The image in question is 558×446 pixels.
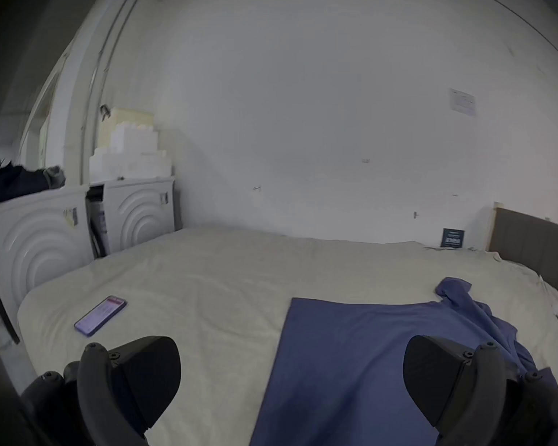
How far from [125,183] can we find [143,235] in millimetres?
325

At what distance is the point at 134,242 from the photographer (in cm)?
98.9

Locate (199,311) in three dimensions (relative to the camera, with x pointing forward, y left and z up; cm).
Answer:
(44.9, 19.8, -21.3)

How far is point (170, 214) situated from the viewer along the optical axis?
1297mm

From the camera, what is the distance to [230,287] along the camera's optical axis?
56.7 centimetres

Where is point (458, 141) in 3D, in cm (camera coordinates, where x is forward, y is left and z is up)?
(87.4, -108.4, 53.2)

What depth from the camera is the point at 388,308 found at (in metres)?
0.450

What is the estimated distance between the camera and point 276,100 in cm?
113.4

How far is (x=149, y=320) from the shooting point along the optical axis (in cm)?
39.0

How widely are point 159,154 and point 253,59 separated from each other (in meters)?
0.887

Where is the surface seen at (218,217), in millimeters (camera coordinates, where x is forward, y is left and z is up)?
(1385, 421, 40)

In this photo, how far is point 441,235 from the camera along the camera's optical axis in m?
1.014

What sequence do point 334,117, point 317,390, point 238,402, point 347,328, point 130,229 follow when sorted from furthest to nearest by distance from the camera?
point 334,117 → point 130,229 → point 347,328 → point 317,390 → point 238,402

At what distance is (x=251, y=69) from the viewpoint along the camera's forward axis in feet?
3.697

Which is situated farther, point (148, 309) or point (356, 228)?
point (356, 228)

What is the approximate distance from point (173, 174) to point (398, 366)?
1667mm

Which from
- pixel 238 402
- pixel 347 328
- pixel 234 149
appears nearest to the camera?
pixel 238 402

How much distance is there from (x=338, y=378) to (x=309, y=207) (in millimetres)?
1006

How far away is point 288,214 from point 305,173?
0.266 meters

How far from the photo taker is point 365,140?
3.444 ft

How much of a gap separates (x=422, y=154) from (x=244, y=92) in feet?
3.839

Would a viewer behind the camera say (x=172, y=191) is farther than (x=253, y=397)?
Yes

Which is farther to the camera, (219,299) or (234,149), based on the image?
(234,149)
